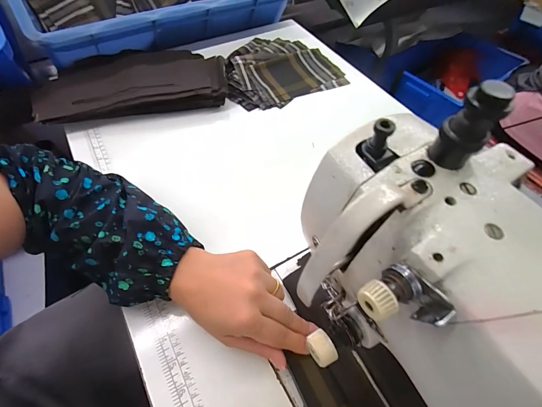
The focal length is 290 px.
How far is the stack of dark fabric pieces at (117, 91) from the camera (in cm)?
51.9
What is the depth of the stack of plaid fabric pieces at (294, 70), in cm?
57.3
